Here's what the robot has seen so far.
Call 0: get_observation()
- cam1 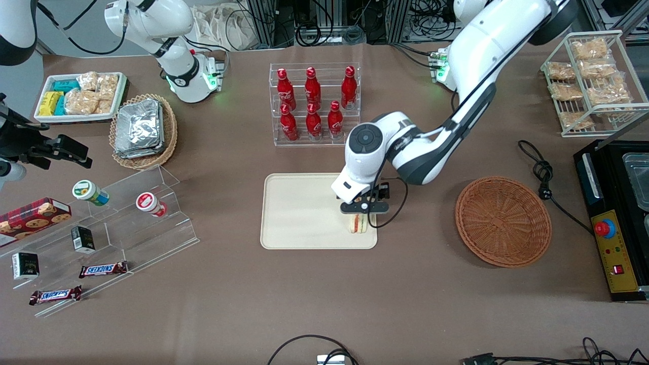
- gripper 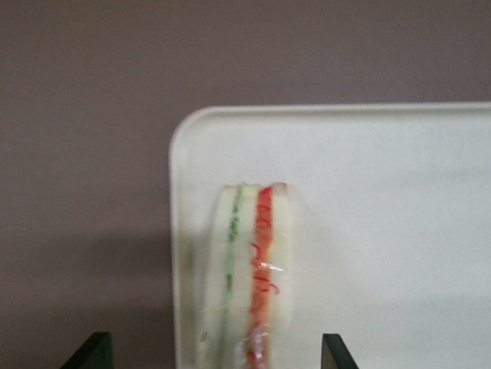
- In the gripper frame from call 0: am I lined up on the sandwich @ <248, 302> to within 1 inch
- yes
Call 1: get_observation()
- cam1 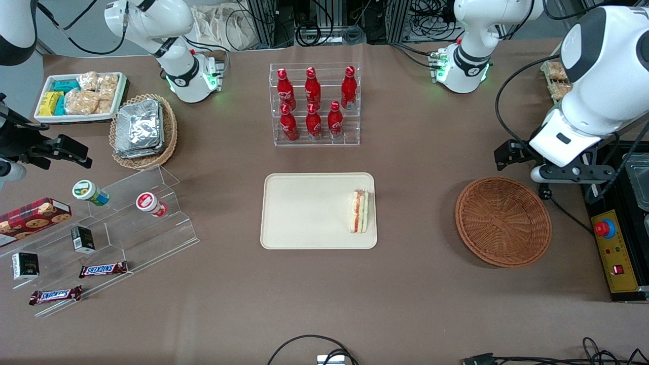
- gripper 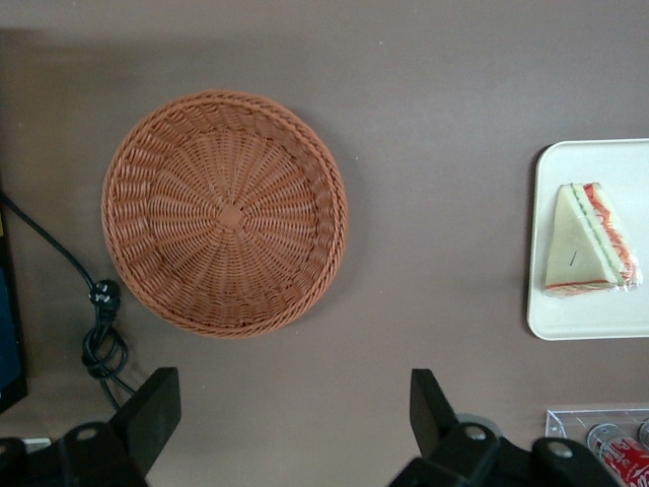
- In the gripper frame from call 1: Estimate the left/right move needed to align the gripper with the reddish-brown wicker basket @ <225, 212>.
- 5 inches to the left
